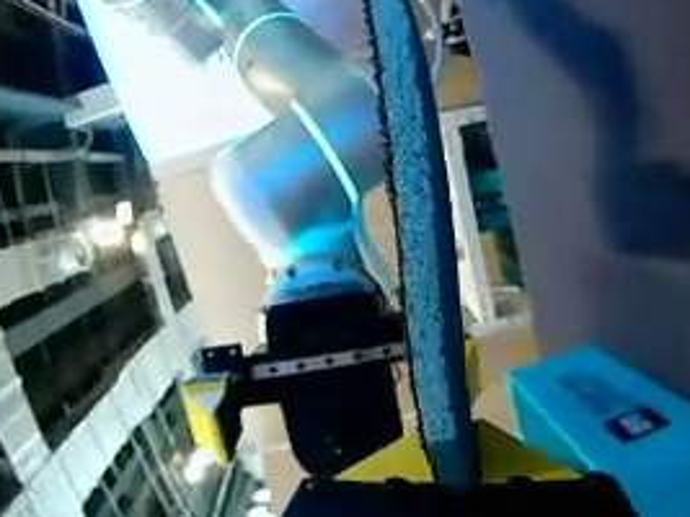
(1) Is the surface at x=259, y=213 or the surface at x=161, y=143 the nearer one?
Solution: the surface at x=259, y=213
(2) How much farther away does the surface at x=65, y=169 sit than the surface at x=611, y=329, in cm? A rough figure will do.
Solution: approximately 501 centimeters
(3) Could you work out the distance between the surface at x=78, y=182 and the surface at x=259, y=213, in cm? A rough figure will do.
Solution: approximately 635 centimeters
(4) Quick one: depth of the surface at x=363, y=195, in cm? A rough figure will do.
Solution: approximately 43 centimeters
